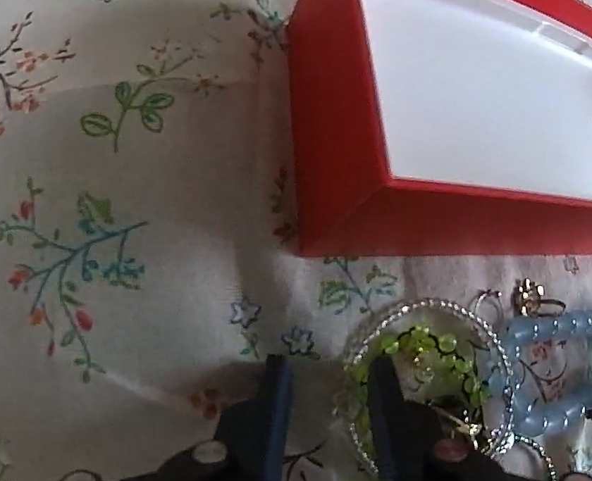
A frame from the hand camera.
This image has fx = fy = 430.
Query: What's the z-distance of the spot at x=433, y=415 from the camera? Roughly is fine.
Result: 3 in.
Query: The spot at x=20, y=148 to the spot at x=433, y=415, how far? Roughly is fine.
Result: 5 in.
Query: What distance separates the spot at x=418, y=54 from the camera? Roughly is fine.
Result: 5 in.
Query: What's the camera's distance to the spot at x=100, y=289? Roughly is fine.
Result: 4 in.
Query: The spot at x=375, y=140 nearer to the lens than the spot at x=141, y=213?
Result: Yes.
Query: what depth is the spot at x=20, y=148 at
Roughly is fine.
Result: 4 in.
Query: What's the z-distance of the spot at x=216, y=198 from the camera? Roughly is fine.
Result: 5 in.
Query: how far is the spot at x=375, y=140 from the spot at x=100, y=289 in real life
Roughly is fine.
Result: 3 in.
